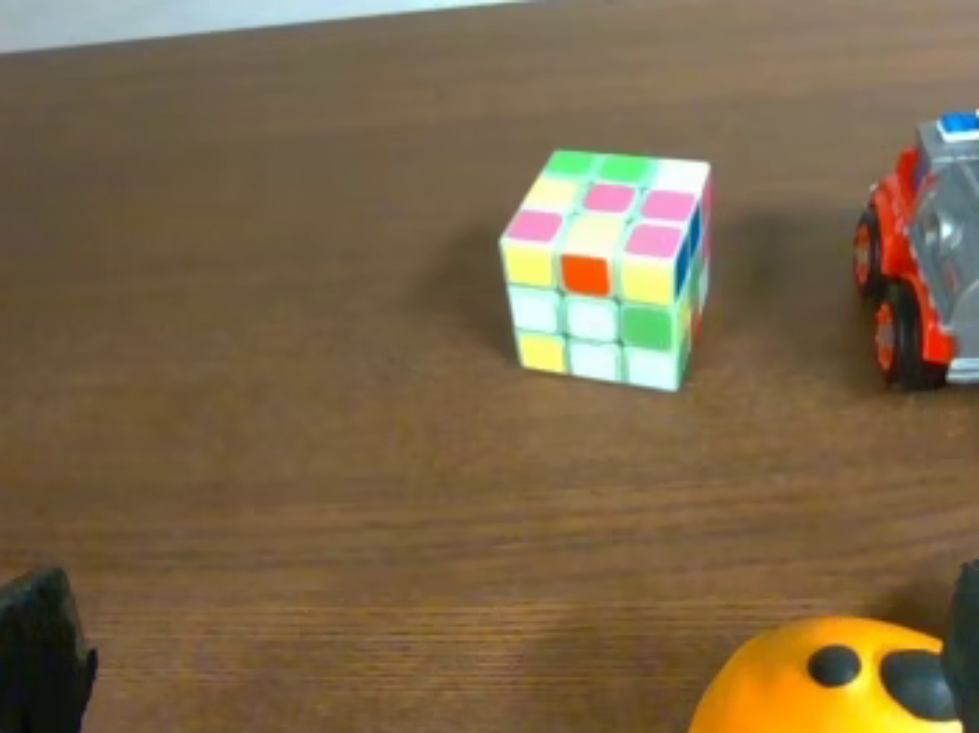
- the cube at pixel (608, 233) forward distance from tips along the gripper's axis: 7.5 inches.
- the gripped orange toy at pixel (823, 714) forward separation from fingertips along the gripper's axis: 1.8 inches.
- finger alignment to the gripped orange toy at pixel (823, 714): 2.2 inches right, then 2.8 inches down.
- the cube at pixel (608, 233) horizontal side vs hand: Right.
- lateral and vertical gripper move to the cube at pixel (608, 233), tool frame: 1.0 inches right, then 1.4 inches down.
